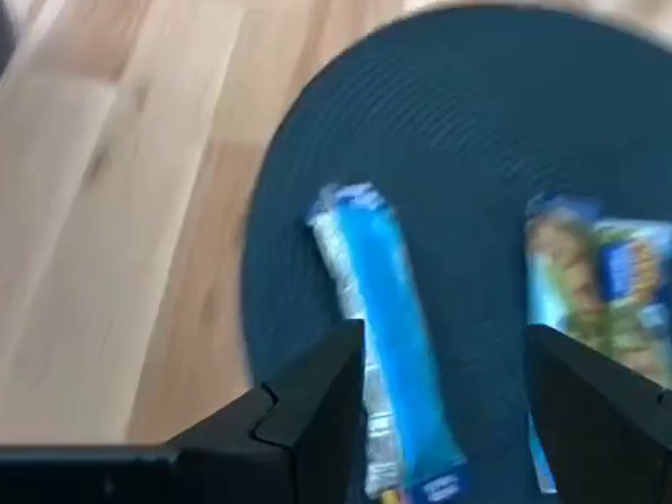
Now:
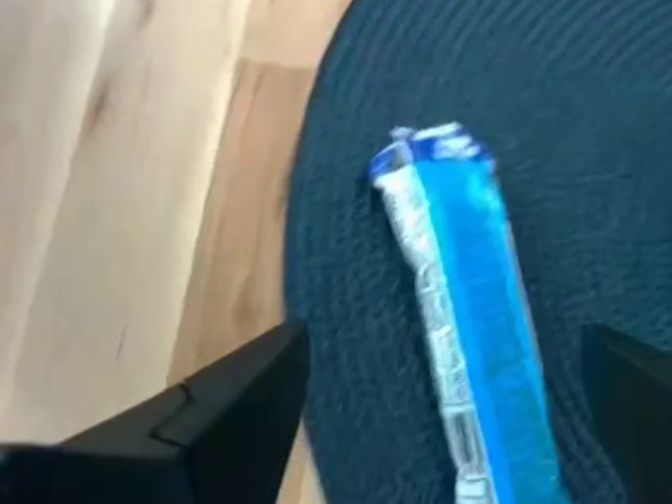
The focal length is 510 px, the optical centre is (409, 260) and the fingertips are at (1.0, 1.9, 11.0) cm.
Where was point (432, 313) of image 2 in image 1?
[349, 306]
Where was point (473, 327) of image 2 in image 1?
[379, 314]
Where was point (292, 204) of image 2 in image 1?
[247, 236]
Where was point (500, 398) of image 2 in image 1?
[399, 360]
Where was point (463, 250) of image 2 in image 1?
[372, 265]
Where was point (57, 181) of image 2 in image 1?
[59, 216]
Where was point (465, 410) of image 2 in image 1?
[374, 368]
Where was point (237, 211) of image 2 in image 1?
[203, 241]
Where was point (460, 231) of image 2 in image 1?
[369, 253]
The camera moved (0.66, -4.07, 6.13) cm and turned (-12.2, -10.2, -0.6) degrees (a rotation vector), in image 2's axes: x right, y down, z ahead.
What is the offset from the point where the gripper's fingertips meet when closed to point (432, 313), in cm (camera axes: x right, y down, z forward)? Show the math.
Match in image 1: (349, 306)
Lens distortion: small
With the camera's turn undone = (349, 306) rotated by (12.2, 10.2, 0.6) degrees = (440, 197)
Parallax in y = 197 − 313 = -116 px
Pixels from centre = 197 − 260 = -63 px
Depth = (focal length × move down − pixels from centre × move ahead) / parallax = (510 × (-4.07) − (-63) × 6.13) / (-116) = (-2075.7 − (-386.19)) / (-116) = -1689.51 / (-116) = 14.6 cm
Right of the camera = (x − centre x) × depth / focal length = (432 − 409) × 14.6 / 510 = 0.7 cm
Down from the camera = (y − centre y) × depth / focal length = (313 − 260) × 14.6 / 510 = 1.5 cm
Offset = (right, down, depth) − fingertips = (0.7, 1.5, 14.6) − (1.0, 1.9, 11.0) = (-0.3, -0.4, 3.6) cm
Between the fingers? no
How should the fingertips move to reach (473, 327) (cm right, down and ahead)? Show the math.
Match in image 1: (379, 314)
Lens distortion: small
With the camera's turn undone = (379, 314) rotated by (12.2, 10.2, 0.6) degrees = (470, 205)
Parallax in y = 205 − 327 = -122 px
Pixels from centre = 205 − 260 = -55 px
Depth = (focal length × move down − pixels from centre × move ahead) / parallax = (510 × (-4.07) − (-55) × 6.13) / (-122) = (-2075.7 − (-337.15)) / (-122) = -1738.55 / (-122) = 14.3 cm
Right of the camera = (x − centre x) × depth / focal length = (473 − 409) × 14.3 / 510 = 1.8 cm
Down from the camera = (y − centre y) × depth / focal length = (327 − 260) × 14.3 / 510 = 1.9 cm
Offset = (right, down, depth) − fingertips = (1.8, 1.9, 14.3) − (1.0, 1.9, 11.0) = (0.8, 0.0, 3.3) cm
Between the fingers? no
